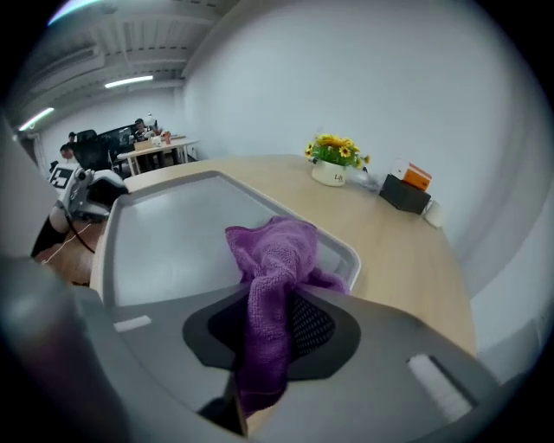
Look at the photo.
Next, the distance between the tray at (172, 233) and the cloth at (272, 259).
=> The distance is about 0.157 m.
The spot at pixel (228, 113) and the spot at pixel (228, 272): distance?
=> My estimate is 1.914 m.
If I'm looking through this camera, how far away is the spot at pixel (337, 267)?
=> It's 0.145 m away.
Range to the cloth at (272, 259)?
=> Roughly 0.098 m from the viewpoint.
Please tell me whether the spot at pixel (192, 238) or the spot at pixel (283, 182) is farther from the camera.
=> The spot at pixel (283, 182), it's more distant.
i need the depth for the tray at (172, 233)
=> About 0.158 m.
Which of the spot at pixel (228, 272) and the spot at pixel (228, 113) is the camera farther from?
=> The spot at pixel (228, 113), I'd say.
